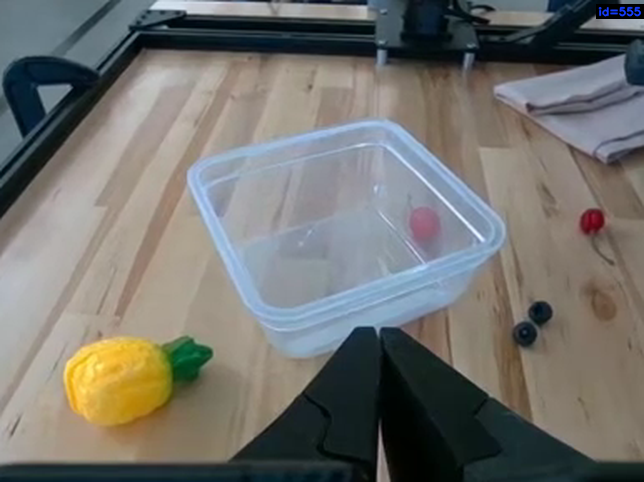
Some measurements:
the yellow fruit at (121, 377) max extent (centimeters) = 7.3
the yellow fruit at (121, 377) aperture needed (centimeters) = 4.4
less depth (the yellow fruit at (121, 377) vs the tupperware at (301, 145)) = yellow fruit
